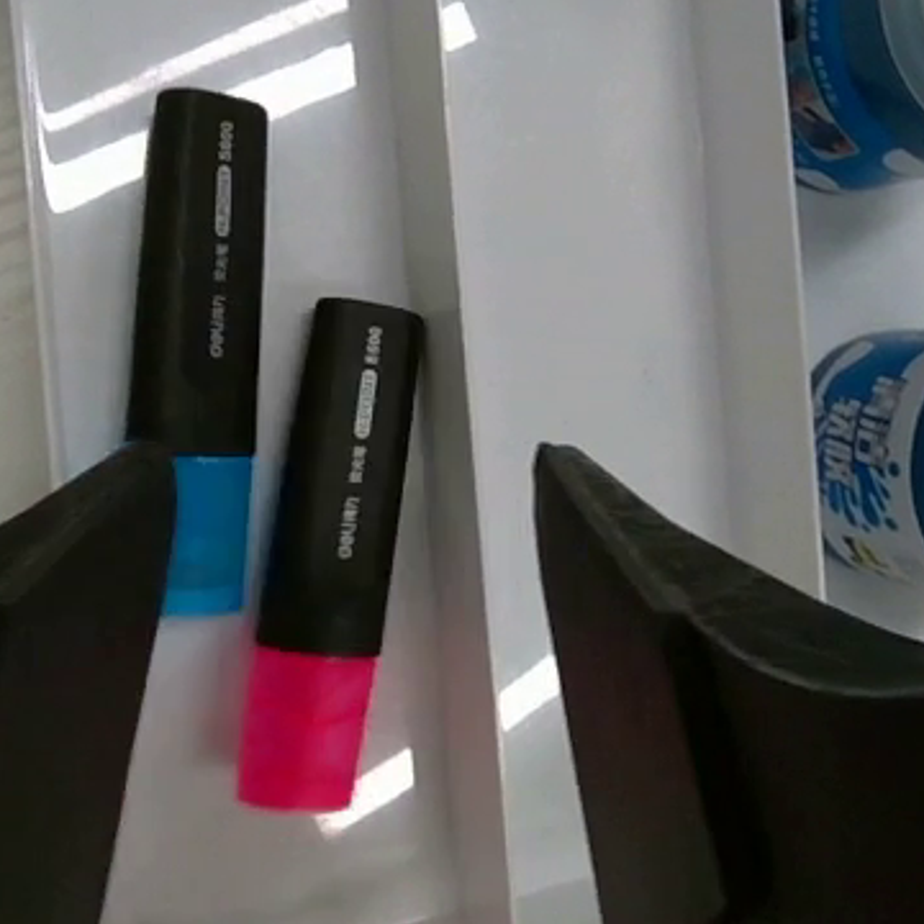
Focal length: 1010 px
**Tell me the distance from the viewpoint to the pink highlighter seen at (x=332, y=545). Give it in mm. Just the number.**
202

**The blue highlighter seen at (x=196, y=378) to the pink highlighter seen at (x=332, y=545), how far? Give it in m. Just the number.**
0.043

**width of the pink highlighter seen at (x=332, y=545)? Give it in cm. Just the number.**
2.5

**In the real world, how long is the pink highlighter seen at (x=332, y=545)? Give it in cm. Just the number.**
10.5

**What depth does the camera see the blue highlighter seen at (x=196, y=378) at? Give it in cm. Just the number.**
19.6

